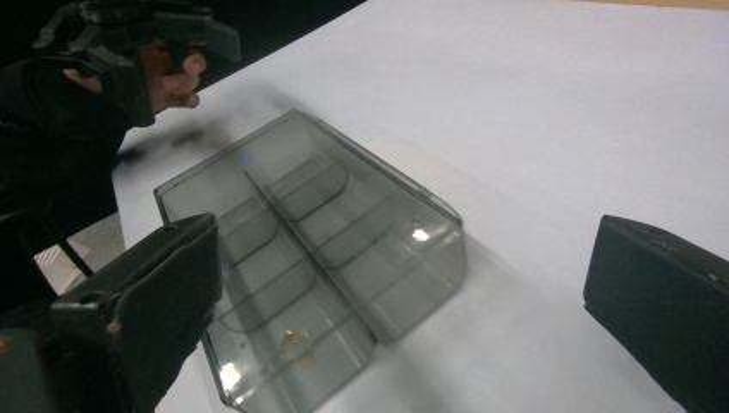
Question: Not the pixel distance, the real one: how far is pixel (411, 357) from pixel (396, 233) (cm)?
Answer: 7.7

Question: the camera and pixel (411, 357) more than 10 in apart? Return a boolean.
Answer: false

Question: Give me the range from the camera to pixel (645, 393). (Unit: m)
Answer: 0.144

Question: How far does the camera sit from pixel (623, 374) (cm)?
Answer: 15.1

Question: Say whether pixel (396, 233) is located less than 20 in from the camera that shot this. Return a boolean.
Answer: true

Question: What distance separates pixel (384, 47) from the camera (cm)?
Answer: 45.2

